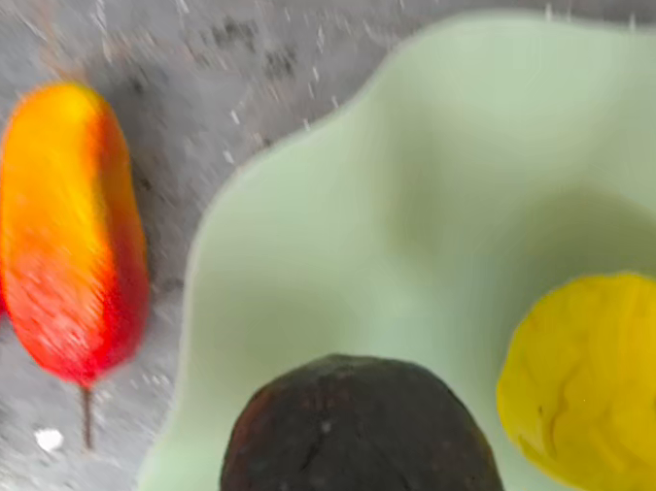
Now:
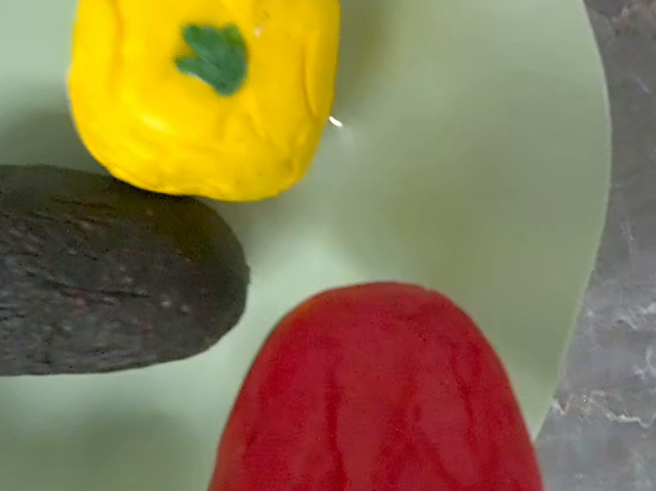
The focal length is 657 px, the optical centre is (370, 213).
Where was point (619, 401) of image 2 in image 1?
out of view
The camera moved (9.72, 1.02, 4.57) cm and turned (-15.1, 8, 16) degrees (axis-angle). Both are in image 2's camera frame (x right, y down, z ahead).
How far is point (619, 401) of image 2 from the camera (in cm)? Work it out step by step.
Same point in image 1: out of view, so can't triangulate
Depth ≈ 23.6 cm
